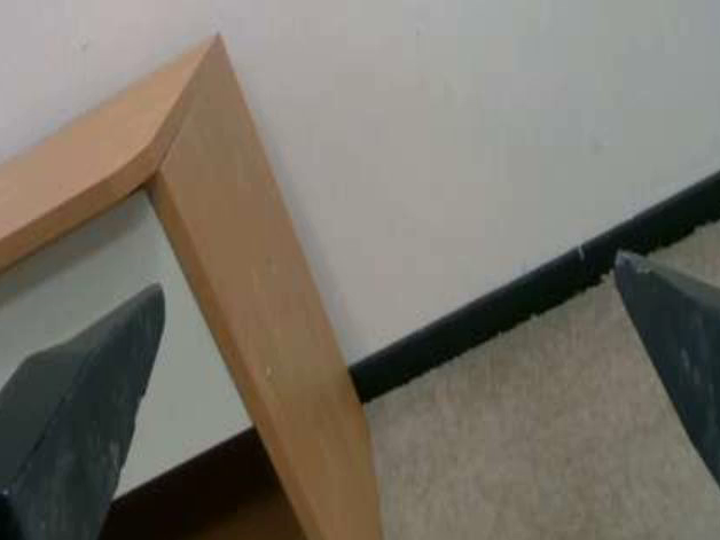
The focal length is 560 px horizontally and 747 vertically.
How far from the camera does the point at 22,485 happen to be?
0.074 meters

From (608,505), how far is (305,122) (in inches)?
18.57

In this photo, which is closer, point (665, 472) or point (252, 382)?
point (252, 382)

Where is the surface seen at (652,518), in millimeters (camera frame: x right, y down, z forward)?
(291, 185, 571)

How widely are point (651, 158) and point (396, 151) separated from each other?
367 mm

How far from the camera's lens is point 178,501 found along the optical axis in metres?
0.740

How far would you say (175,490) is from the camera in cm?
75.9

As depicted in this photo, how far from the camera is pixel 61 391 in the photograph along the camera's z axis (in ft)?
0.287

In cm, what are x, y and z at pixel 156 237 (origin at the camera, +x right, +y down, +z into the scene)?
(-12.8, -1.5, 34.9)

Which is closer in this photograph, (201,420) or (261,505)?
(201,420)

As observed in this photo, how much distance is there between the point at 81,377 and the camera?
0.298 feet

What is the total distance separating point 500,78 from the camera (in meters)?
0.715

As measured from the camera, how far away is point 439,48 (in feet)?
2.265

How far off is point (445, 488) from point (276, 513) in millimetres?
203

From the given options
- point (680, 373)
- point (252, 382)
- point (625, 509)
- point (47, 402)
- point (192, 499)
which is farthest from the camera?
point (192, 499)

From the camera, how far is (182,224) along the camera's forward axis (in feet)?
1.141

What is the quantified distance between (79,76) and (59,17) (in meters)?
0.052

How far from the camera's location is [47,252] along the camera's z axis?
0.340 m

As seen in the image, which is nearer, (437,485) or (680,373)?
(680,373)

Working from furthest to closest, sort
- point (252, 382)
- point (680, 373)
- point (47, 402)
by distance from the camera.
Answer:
point (252, 382) → point (680, 373) → point (47, 402)

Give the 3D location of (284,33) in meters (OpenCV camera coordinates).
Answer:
(-0.090, -0.211, 0.658)

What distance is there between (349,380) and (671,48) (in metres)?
0.540

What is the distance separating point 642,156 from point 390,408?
445mm
